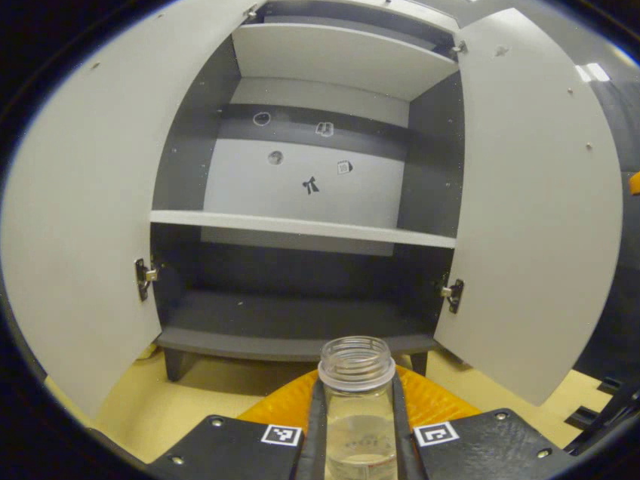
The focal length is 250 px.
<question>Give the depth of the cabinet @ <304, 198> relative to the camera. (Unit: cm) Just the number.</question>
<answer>60</answer>
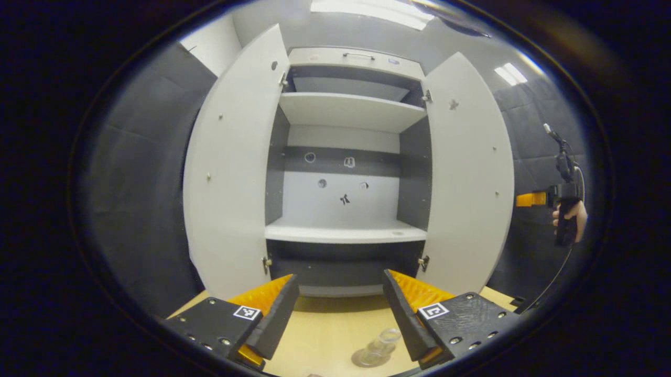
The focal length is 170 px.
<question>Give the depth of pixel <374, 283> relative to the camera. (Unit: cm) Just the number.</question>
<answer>48</answer>
